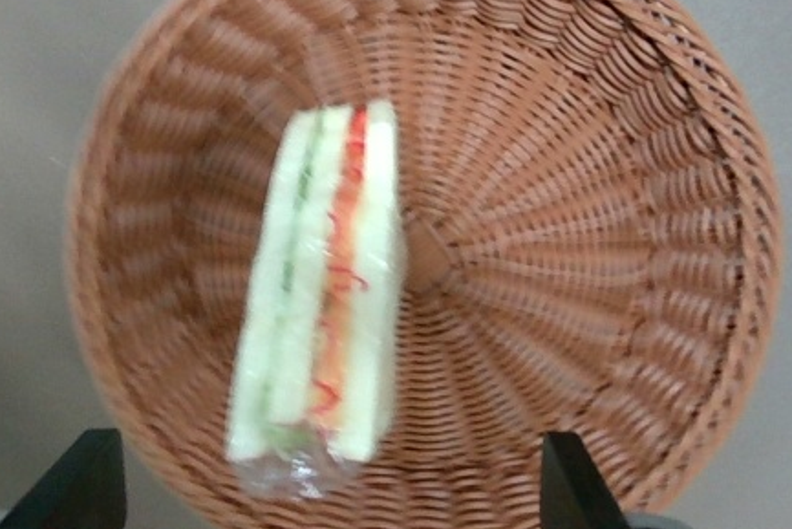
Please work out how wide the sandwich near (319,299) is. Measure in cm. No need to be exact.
That'd be about 6cm.
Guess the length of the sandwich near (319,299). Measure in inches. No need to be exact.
Around 6in long.
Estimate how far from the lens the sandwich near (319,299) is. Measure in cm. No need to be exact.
Looks like 25cm.
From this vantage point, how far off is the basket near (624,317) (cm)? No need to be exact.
It's 33cm away.
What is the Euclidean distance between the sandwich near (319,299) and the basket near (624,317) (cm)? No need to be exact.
Estimated: 16cm.
